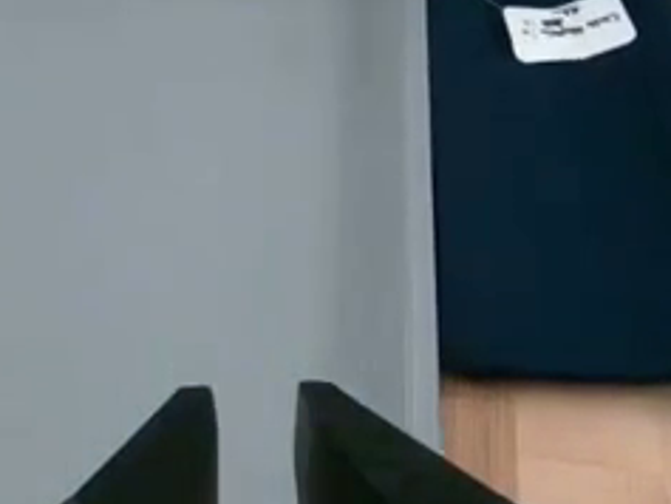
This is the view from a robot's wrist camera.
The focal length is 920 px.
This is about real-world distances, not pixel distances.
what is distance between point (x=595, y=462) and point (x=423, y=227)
approx. 9.3 cm

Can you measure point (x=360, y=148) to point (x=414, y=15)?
approx. 7.5 cm

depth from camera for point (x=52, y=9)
approx. 42.3 cm

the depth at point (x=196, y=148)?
approx. 36.9 cm

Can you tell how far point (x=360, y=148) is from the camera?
approx. 37.2 cm

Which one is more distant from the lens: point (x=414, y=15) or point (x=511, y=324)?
point (x=414, y=15)

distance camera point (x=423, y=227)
approx. 32.8 cm

